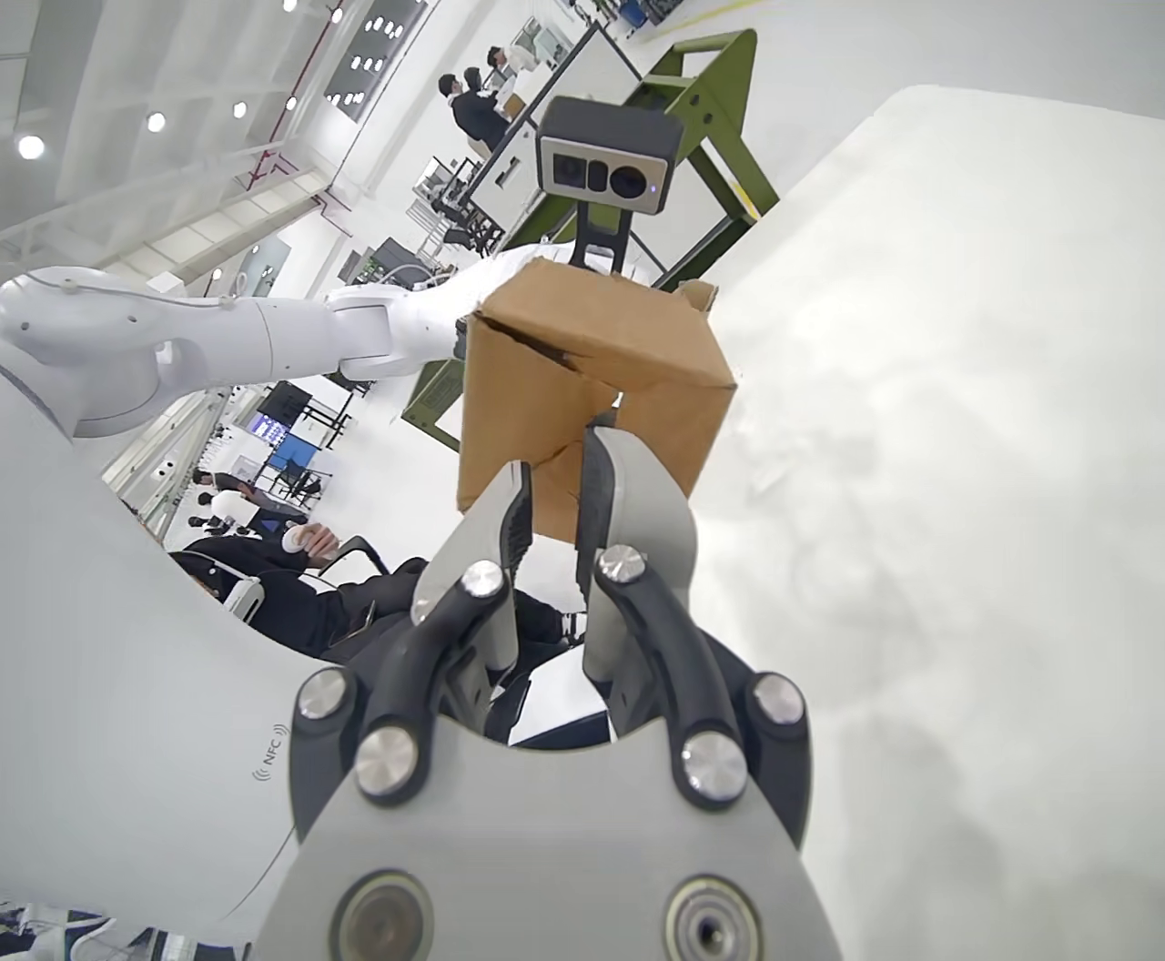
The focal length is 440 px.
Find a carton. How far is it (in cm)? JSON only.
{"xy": [590, 366], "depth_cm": 13.1}
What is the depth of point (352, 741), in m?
0.064
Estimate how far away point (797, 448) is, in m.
0.365
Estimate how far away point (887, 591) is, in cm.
26.5
